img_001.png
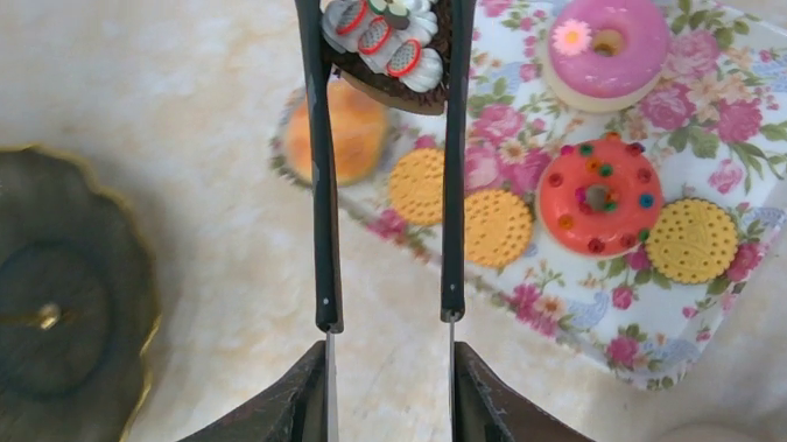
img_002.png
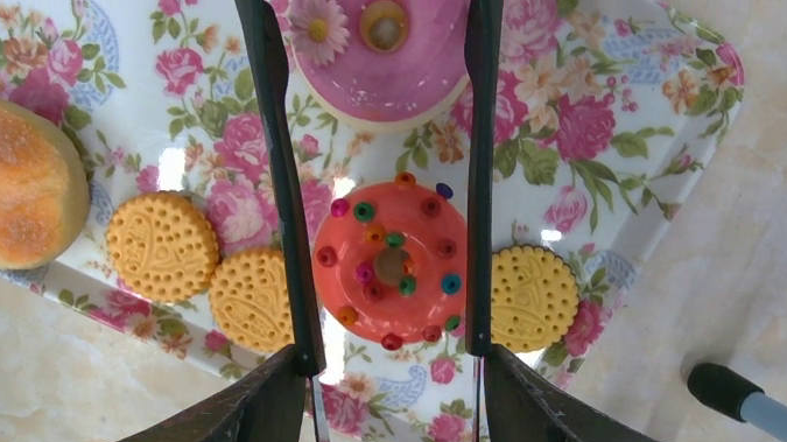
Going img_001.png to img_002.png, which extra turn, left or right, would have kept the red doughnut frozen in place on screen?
Left.
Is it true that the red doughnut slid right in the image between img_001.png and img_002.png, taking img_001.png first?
No.
